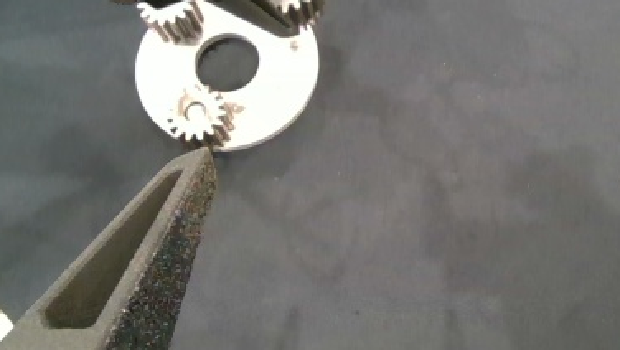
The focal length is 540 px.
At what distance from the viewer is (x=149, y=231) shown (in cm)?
9.9

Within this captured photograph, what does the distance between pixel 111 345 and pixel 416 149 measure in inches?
12.96

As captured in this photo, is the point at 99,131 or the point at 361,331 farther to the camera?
the point at 99,131

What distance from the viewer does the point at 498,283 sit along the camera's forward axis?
0.352 metres

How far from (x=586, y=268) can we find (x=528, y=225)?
4.8 cm

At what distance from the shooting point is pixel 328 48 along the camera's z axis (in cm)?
42.0

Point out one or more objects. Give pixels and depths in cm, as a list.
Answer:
- disc (249, 101): 40.5 cm

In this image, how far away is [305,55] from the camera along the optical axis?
0.411 metres

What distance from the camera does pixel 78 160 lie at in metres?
0.415

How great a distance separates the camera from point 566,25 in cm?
40.3

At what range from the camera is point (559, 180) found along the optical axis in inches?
14.47

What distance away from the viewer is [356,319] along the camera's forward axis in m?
0.357

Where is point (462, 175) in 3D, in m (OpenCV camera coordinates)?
(0.110, 0.001, 0.377)

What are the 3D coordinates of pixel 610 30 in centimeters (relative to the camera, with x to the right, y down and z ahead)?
(23.6, -11.4, 39.8)

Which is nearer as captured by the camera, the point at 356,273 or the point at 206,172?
the point at 206,172

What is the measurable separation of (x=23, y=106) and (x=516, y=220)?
37.8 centimetres

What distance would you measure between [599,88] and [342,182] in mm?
208

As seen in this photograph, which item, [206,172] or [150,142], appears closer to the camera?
[206,172]
